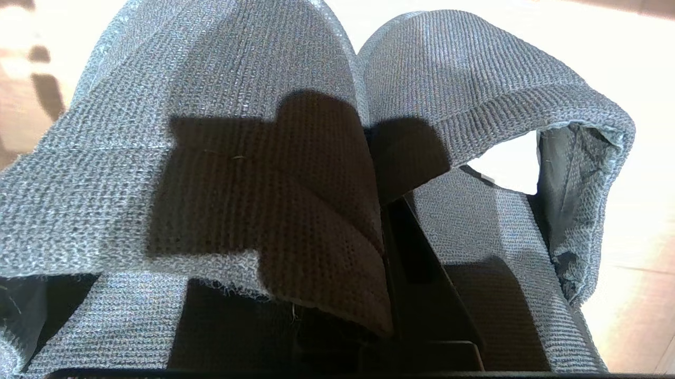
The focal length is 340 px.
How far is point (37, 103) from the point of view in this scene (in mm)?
433

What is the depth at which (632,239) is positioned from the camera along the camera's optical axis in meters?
0.470

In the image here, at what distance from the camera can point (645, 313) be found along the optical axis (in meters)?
0.512

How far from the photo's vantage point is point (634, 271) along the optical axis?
0.487 meters

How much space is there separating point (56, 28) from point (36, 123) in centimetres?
12.8

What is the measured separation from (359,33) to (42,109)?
1.369 ft

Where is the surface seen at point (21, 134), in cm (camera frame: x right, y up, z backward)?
(-42.2, 7.4, -44.6)

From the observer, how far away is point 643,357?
1.763 ft

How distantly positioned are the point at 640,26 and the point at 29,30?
713mm

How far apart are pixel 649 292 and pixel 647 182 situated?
181 mm

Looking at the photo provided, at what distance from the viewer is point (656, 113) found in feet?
1.353

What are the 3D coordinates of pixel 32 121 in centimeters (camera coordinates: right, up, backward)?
(-40.2, 8.9, -44.1)

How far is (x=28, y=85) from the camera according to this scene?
0.426 m

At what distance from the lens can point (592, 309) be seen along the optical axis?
50.7 cm

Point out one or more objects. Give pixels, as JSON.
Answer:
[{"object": "slippers", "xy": [226, 131]}]
